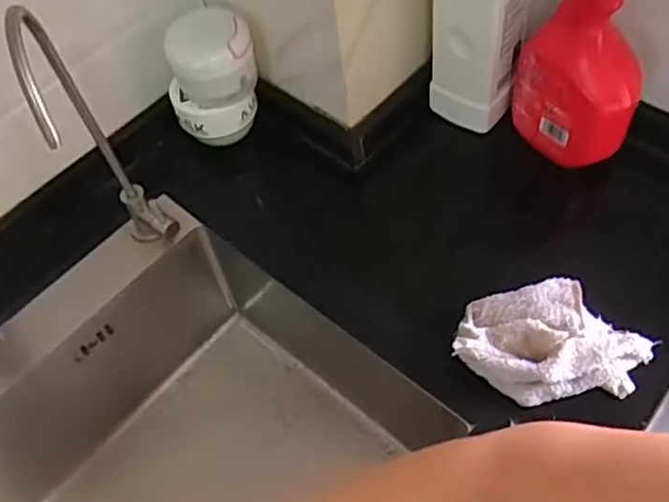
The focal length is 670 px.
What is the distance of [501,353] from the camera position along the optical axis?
560mm

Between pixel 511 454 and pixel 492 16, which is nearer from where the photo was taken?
pixel 511 454

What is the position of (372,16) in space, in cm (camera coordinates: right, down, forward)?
(3.6, -22.4, 63.5)

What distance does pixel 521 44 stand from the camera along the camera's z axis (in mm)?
670

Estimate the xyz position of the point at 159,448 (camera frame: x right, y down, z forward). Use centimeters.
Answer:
(-19.5, 22.2, 75.6)

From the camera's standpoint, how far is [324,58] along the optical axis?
0.67m

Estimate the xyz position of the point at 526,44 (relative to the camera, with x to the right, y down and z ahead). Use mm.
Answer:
(186, -201, 642)

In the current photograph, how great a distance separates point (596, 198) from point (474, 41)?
0.739ft

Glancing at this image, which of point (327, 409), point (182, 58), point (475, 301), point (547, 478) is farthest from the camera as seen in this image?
point (327, 409)

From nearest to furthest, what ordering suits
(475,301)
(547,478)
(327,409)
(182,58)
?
(547,478)
(475,301)
(182,58)
(327,409)

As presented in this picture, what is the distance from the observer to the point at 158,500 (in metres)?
0.74

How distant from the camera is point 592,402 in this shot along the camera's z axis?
0.57 metres

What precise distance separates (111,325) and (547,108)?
1.597ft

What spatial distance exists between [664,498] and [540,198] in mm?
577

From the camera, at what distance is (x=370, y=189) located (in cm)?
71.5

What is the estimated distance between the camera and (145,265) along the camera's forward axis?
68.3 centimetres

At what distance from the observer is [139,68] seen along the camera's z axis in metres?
0.72

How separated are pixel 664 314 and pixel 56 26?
668mm

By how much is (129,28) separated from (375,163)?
0.956 ft

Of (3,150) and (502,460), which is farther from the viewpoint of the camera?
(3,150)

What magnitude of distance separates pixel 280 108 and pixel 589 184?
349 millimetres

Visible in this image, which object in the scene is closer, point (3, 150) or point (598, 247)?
point (3, 150)

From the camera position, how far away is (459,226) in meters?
0.83
